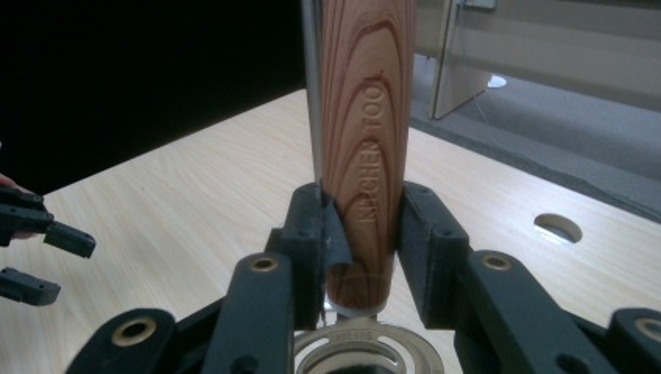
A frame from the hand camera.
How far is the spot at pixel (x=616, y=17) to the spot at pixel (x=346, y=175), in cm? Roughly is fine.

174

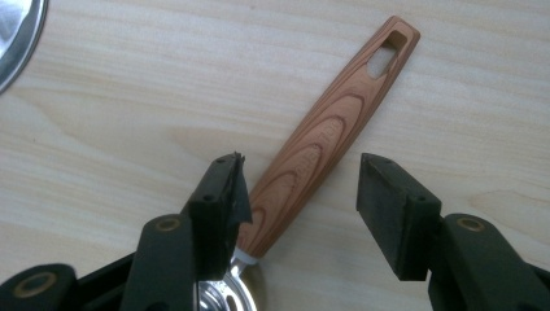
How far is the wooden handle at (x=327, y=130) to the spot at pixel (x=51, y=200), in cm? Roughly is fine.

16

